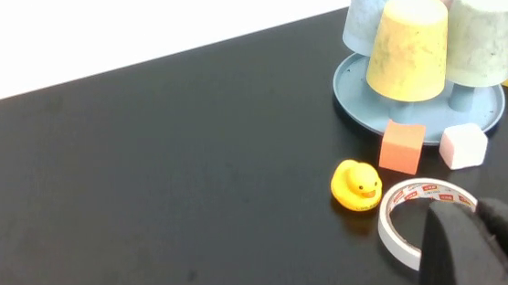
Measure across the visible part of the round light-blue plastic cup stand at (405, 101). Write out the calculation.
Physical size: about 18.4 cm
Edge pixels: (332, 86), (497, 122)
Size in pixels = sqrt((497 - 332)^2 + (122 - 86)^2) = 169 px
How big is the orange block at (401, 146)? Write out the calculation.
Physical size: about 4.8 cm
Edge pixels: (396, 170), (406, 124)
Size in pixels = sqrt((406 - 396)^2 + (170 - 124)^2) = 47 px
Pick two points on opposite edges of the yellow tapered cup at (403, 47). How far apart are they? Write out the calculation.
Physical size: about 7.1 cm
Edge pixels: (374, 45), (446, 50)
Size in pixels = sqrt((446 - 374)^2 + (50 - 45)^2) = 72 px
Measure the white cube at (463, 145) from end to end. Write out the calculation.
Physical size: about 4.1 cm
Edge pixels: (460, 125), (467, 166)
Size in pixels = sqrt((467 - 460)^2 + (166 - 125)^2) = 42 px
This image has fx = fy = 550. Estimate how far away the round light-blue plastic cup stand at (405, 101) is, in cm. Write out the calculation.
Depth = focal length * physical size / size in pixels = 550 * 18.4 / 169 = 59.9 cm
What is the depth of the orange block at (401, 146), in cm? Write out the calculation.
Depth = focal length * physical size / size in pixels = 550 * 4.8 / 47 = 56.2 cm
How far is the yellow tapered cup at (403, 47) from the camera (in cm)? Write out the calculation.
Depth = focal length * physical size / size in pixels = 550 * 7.1 / 72 = 54.2 cm
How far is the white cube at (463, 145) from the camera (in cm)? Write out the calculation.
Depth = focal length * physical size / size in pixels = 550 * 4.1 / 42 = 53.7 cm
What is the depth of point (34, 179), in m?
0.53
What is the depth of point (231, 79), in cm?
67.8
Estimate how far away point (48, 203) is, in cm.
51.0
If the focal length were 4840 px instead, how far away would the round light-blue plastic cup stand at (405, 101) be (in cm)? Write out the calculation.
Depth = focal length * physical size / size in pixels = 4840 * 18.4 / 169 = 527.0 cm
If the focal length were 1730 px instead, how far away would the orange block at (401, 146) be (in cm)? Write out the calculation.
Depth = focal length * physical size / size in pixels = 1730 * 4.8 / 47 = 176.7 cm
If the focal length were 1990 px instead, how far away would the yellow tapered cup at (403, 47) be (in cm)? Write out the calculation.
Depth = focal length * physical size / size in pixels = 1990 * 7.1 / 72 = 196.2 cm
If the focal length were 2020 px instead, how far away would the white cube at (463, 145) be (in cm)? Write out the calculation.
Depth = focal length * physical size / size in pixels = 2020 * 4.1 / 42 = 197.2 cm
